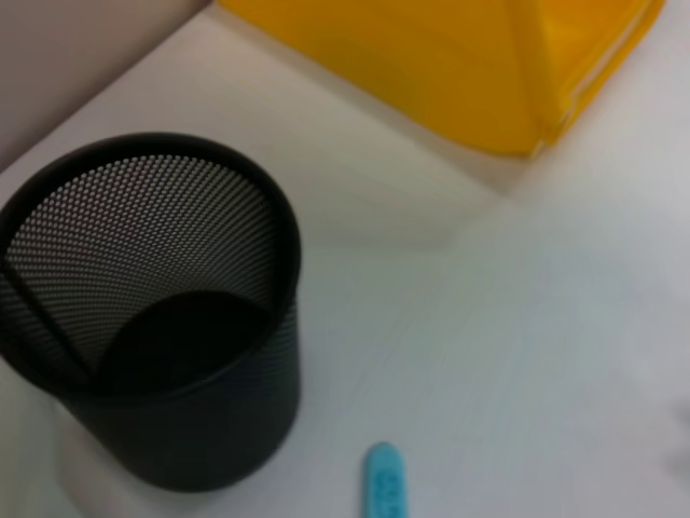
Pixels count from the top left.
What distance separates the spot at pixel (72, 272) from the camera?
Roughly 21.7 cm from the viewpoint.
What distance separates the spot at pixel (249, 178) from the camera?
Roughly 19.9 cm from the viewpoint.
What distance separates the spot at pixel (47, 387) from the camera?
Roughly 15.8 cm from the viewpoint.
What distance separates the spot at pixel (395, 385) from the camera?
Roughly 26.6 cm from the viewpoint.
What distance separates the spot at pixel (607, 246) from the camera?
Roughly 30.5 cm from the viewpoint.
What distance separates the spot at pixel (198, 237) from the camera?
Roughly 23.9 cm from the viewpoint.
